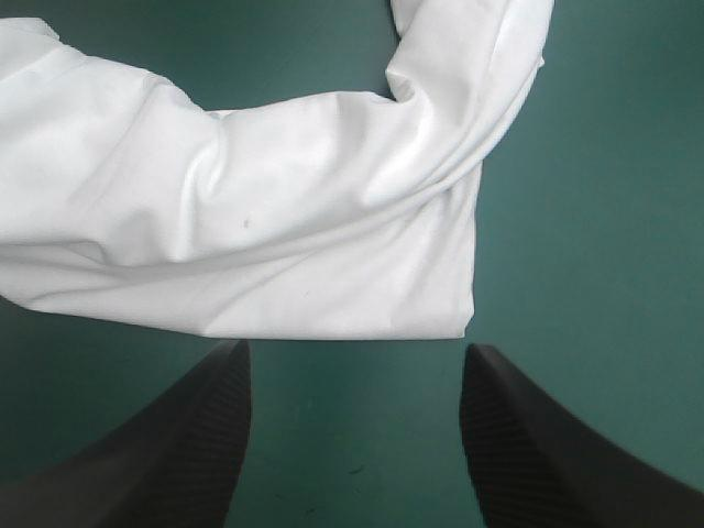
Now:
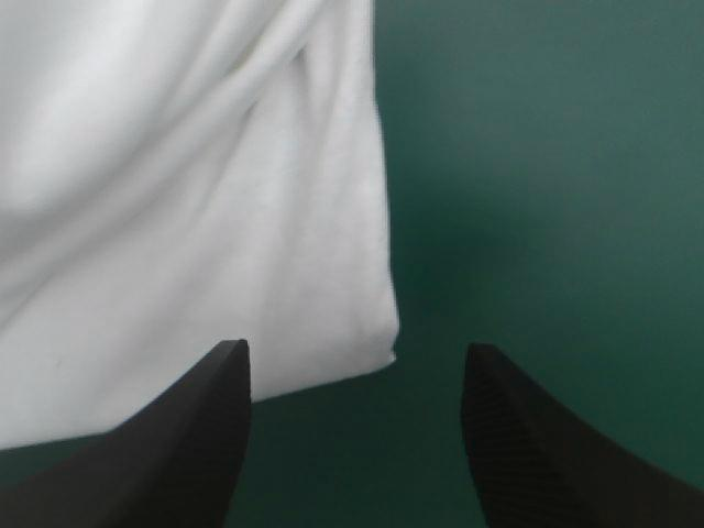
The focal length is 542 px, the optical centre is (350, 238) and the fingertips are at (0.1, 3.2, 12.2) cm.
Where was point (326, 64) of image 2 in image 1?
[460, 193]
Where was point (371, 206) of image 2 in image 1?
[469, 254]
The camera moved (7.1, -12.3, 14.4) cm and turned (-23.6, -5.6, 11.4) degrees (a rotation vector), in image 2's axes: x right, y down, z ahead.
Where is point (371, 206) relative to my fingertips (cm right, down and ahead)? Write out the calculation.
Match in image 1: (469, 254)
Lens distortion: small
With the camera's turn undone = (469, 254) rotated by (23.6, 5.6, -11.4) degrees = (516, -15)
Parallax in y = -15 − 206 = -221 px
Pixels from centre = -15 − 238 = -253 px
Depth = (focal length × move down − pixels from centre × move ahead) / parallax = (542 × (-12.3) − (-253) × 14.4) / (-221) = (-6666.6 − (-3643.2)) / (-221) = -3023.4 / (-221) = 13.7 cm
Right of the camera = (x − centre x) × depth / focal length = (371 − 350) × 13.7 / 542 = 0.5 cm
Down from the camera = (y − centre y) × depth / focal length = (206 − 238) × 13.7 / 542 = -0.8 cm
From the fingertips = (right, down, depth) − fingertips = (0.5, -0.8, 13.7) − (0.1, 3.2, 12.2) = (0.4, -4.0, 1.5) cm
Between the fingers? no
